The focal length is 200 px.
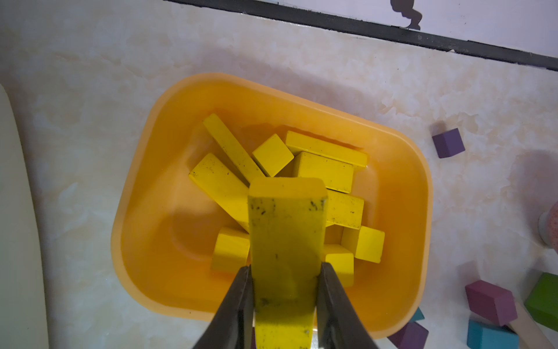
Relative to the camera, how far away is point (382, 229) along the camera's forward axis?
0.219 metres

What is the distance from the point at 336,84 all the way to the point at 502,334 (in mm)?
356

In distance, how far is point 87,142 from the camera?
18.3 cm

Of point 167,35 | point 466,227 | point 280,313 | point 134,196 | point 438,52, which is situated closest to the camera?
point 280,313

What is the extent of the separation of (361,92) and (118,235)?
27.9 cm

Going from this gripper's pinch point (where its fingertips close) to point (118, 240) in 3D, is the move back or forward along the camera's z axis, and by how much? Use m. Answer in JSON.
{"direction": "forward", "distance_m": 0.031}

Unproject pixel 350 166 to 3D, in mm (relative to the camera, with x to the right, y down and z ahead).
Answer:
(72, 0, 204)

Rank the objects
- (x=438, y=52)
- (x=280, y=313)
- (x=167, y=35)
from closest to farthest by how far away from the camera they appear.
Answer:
(x=280, y=313), (x=167, y=35), (x=438, y=52)

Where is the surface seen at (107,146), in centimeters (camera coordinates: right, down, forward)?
(-16.7, -1.8, 18.7)

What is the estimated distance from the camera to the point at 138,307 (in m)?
0.178

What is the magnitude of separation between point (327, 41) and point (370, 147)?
5.67 inches

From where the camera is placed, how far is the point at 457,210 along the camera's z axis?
0.267m

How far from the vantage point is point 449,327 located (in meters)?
0.244

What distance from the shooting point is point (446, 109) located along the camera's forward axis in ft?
0.931

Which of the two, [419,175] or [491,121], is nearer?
[419,175]

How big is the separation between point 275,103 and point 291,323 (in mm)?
143

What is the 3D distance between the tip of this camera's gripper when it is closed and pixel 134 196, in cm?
11.2

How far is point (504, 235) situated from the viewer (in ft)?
0.917

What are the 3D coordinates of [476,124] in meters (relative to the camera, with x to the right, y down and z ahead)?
(0.295, -0.060, 0.293)

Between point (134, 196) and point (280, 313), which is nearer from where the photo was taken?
point (280, 313)

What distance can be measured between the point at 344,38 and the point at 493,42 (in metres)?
0.314

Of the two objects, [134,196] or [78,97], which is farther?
[78,97]

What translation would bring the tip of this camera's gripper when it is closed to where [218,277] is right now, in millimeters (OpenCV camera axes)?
(-55, 40, 76)

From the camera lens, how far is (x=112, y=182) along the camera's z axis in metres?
0.184

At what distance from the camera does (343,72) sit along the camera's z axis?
0.252 meters

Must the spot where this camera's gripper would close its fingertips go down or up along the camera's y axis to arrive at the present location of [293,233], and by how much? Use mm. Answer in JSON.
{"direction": "up", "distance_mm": 28}

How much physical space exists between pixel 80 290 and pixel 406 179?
321 mm
